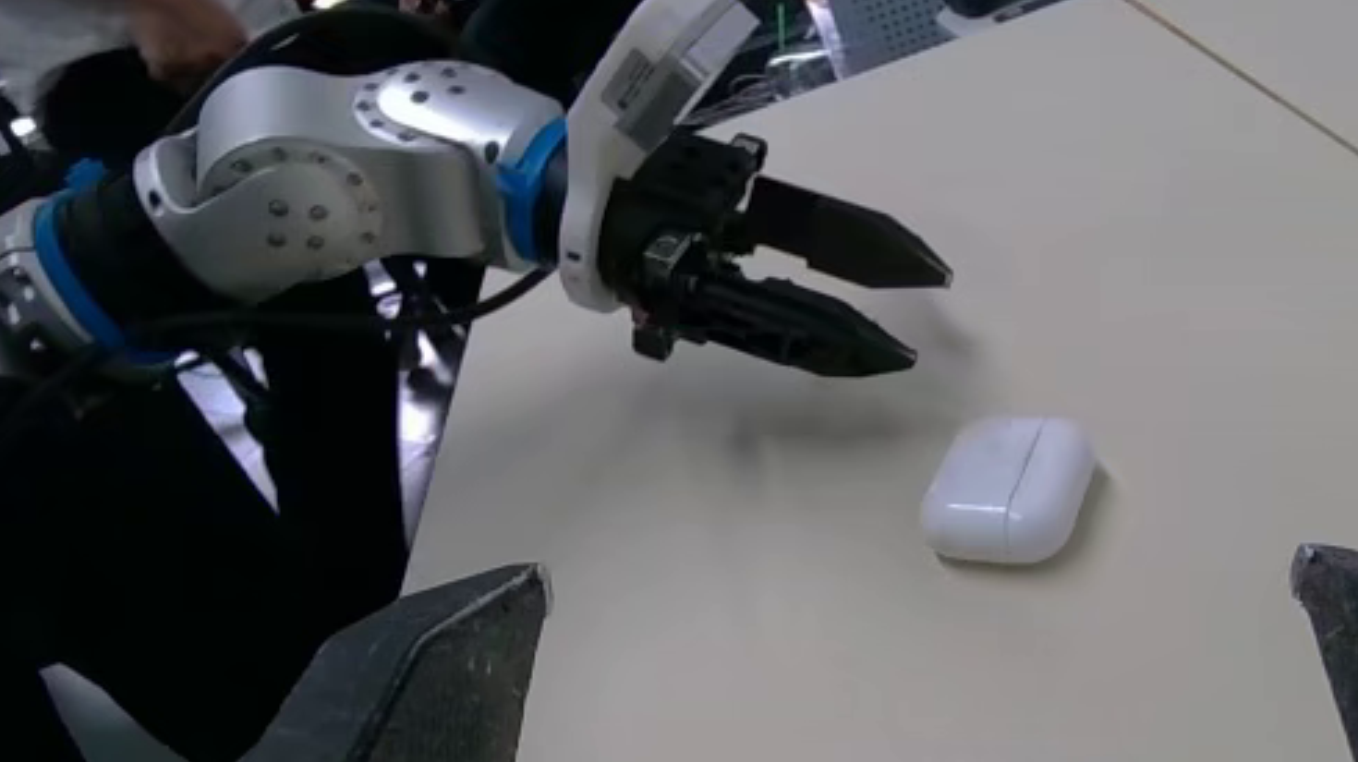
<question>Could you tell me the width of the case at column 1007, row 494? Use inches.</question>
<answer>1.8in</answer>
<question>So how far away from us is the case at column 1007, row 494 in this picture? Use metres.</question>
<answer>0.309m</answer>
